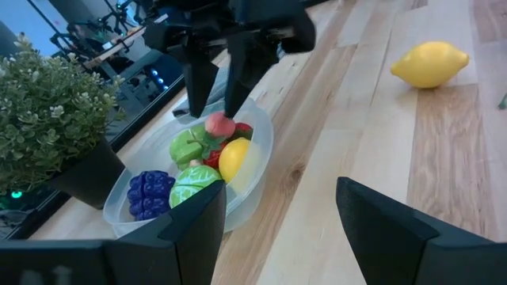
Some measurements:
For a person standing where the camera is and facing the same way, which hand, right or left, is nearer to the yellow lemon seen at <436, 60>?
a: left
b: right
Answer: b
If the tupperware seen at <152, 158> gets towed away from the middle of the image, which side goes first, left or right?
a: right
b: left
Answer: b
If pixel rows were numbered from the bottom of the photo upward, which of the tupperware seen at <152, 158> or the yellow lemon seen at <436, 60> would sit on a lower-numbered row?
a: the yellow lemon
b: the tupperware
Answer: b
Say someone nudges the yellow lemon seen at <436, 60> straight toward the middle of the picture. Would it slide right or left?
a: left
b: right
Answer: a
